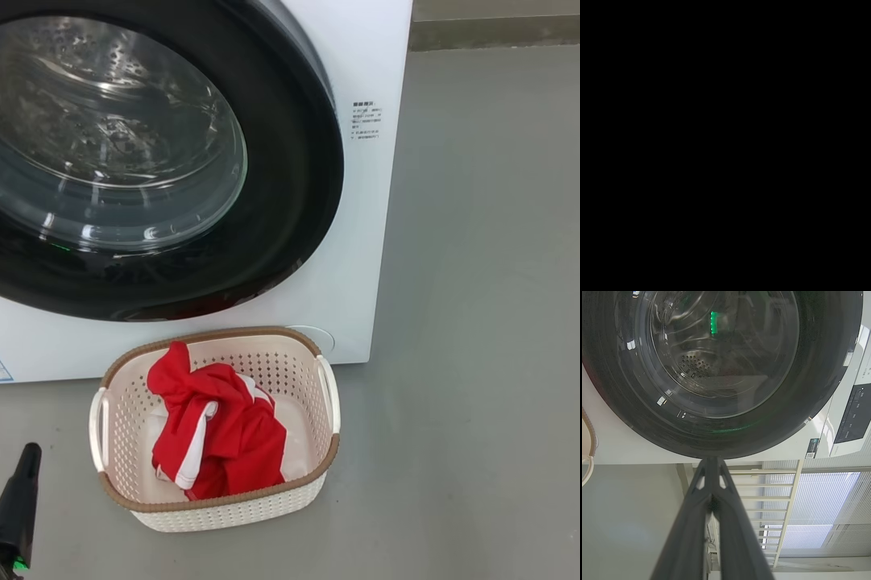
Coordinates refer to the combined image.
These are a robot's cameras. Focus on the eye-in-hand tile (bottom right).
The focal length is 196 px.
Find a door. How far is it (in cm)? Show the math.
Position in the image: (615, 392)
Opposite edges: (588, 375), (840, 375)
Span in the image = 840 - 588 = 252 px
True span ≈ 44.8 cm
Distance = focal length * true span / span in the image = 196 * 44.8 / 252 = 34.8 cm
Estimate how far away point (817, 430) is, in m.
0.459
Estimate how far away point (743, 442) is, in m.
0.424
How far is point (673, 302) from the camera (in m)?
0.352
